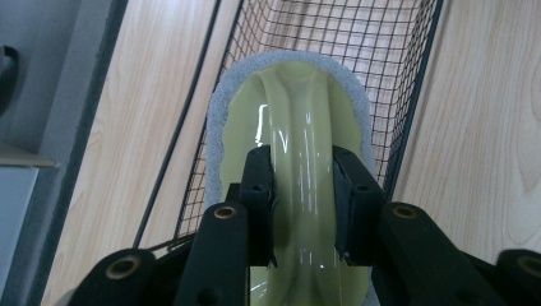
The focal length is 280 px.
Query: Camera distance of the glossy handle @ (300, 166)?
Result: Approximately 9.1 centimetres.
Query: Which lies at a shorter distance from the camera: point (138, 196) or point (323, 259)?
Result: Looks like point (323, 259).
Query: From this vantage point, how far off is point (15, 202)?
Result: Approximately 114.6 centimetres.
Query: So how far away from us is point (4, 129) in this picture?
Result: Depth: 141.7 centimetres.
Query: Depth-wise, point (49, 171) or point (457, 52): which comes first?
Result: Point (457, 52), it seems.
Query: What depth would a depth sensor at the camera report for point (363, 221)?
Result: Close to 7.8 centimetres.
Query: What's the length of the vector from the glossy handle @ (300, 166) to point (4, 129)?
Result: 191.9 centimetres
